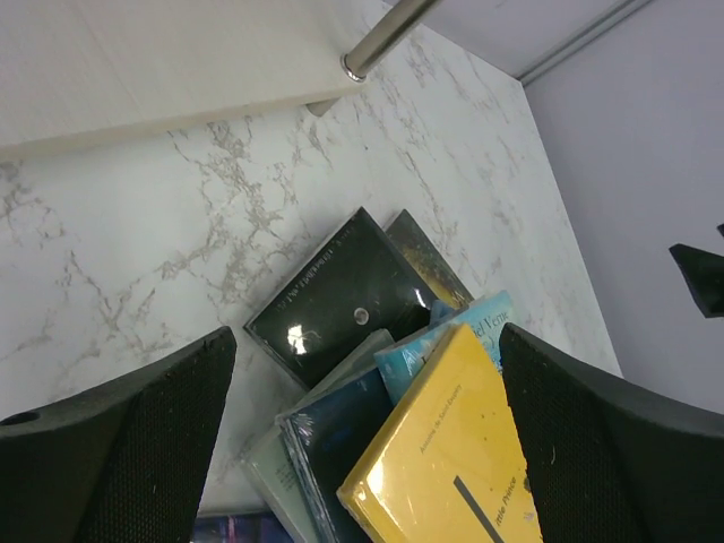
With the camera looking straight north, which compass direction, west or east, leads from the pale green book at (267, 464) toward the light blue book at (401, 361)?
east

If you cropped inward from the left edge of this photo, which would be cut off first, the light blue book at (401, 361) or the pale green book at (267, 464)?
the pale green book

